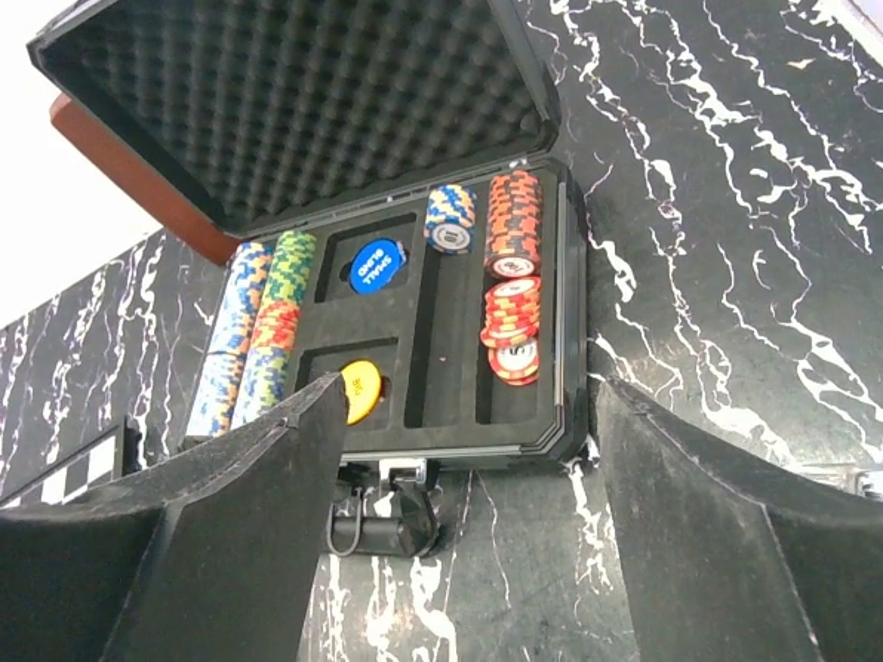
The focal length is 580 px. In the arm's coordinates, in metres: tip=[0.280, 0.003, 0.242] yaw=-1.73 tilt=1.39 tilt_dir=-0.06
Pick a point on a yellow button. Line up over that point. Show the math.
Yellow button: pixel (363, 379)
Where the gripper would land: (663, 520)
Offset right in the picture ≈ -0.188 m
Offset up in the picture ≈ 0.107 m
Picture right, in the arm's axes = (cos(yaw), sin(yaw)) = (cos(-1.73), sin(-1.73)) = (-0.159, -0.987)
Picture up, in the arm's axes = (-sin(yaw), cos(yaw)) = (0.987, -0.159)
Move = offset right · picture right + offset up · picture up = -0.188 · (-0.159, -0.987) + 0.107 · (0.987, -0.159) = (0.136, 0.169) m
Goal = tip + move = (0.280, 0.003) + (0.136, 0.169) = (0.416, 0.172) m
Length of the move = √(0.136² + 0.169²) = 0.217 m
Lined up before moving (within 0.02 m)? 0.217 ≥ 0.02, so no
